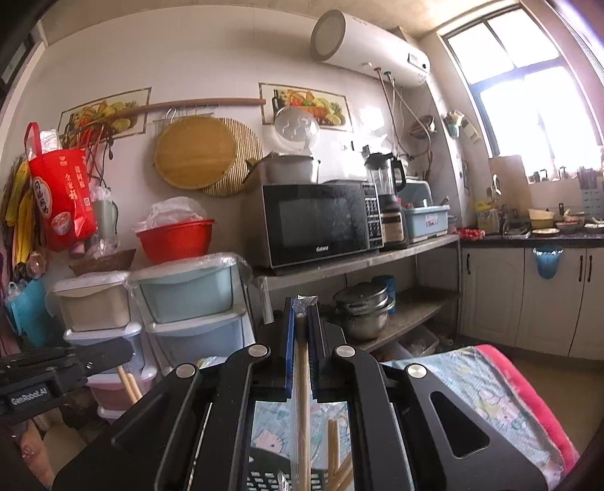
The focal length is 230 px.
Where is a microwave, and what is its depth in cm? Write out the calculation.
Position in the image: (292, 224)
Edge pixels: (308, 183), (314, 260)
Size in pixels = sqrt((314 - 308)^2 + (260 - 183)^2) = 77 px
Actual size: about 25.6 cm
Depth = focal length * actual size / size in pixels = 230 * 25.6 / 77 = 76.5 cm
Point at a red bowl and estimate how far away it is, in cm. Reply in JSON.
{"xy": [187, 239], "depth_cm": 64.3}
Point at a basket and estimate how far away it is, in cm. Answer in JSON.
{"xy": [120, 261], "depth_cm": 58.9}
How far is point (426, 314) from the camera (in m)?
1.014
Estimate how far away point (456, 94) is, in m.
1.288
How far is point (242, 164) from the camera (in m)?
0.984
